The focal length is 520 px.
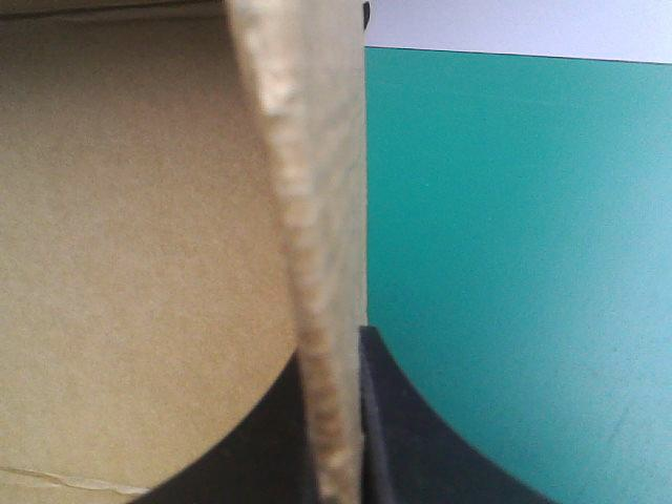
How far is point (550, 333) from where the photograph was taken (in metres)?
0.378

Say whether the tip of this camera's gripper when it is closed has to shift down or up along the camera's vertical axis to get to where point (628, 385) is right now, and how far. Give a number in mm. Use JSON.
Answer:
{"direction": "down", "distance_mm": 71}

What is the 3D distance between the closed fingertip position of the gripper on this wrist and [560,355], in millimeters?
298

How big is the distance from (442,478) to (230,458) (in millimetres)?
27

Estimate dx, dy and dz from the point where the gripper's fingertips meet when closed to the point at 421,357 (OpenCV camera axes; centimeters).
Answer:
(6.8, 7.1, 29.2)

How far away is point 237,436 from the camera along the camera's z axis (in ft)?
0.246

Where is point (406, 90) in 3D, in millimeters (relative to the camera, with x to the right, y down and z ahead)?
(77, -147, 557)

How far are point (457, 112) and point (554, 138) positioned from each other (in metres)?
0.100

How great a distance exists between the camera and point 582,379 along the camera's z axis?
0.356 metres

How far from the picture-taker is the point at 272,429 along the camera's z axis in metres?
0.077

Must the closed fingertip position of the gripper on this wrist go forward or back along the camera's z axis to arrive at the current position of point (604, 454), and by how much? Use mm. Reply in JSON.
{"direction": "forward", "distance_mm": 208}

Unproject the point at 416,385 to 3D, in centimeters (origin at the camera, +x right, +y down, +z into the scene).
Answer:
(6.3, 12.3, 40.6)

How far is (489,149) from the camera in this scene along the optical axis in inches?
18.67

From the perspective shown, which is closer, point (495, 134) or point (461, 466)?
point (461, 466)

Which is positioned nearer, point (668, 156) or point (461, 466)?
point (461, 466)

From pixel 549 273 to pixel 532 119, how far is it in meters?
0.150

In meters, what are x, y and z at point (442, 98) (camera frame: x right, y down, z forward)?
(0.109, -0.132, 0.529)

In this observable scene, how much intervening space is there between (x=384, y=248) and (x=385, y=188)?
66 millimetres

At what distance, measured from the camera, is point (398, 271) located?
460 millimetres

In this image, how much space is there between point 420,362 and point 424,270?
0.080 meters

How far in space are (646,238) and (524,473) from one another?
186mm

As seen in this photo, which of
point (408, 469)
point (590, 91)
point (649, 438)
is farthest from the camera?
point (590, 91)

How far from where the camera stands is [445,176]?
483 mm

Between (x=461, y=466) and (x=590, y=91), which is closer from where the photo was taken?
(x=461, y=466)

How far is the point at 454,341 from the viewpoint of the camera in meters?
0.409

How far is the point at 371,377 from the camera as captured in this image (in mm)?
94

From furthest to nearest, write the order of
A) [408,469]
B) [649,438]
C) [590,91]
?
[590,91]
[649,438]
[408,469]
